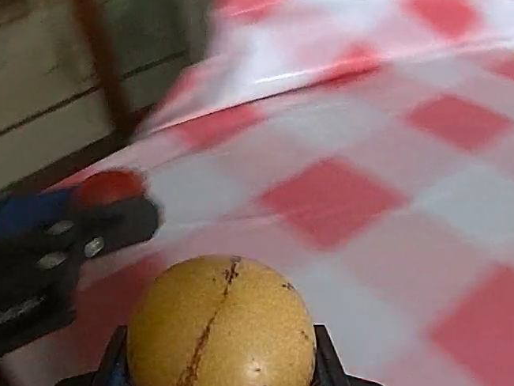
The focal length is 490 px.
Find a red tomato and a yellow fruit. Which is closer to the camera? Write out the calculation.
Red tomato: pixel (114, 185), depth: about 19.5 cm
Yellow fruit: pixel (219, 353), depth: about 9.0 cm
Comparison: 9.0 < 19.5
Answer: yellow fruit
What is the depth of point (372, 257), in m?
0.201
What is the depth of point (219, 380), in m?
0.088
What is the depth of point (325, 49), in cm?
30.9
